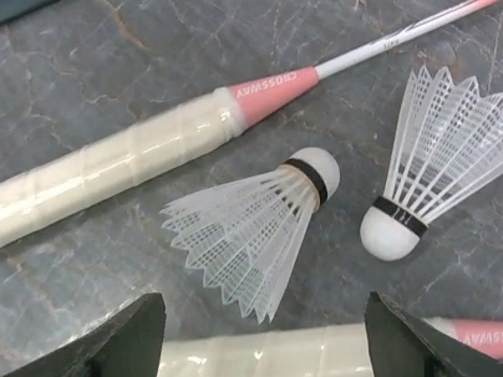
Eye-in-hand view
The long white tube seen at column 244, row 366 sits, compared with the shuttlecock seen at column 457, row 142, to the left in the photo.
Vertical direction of the shuttlecock from the long white tube in the frame: up
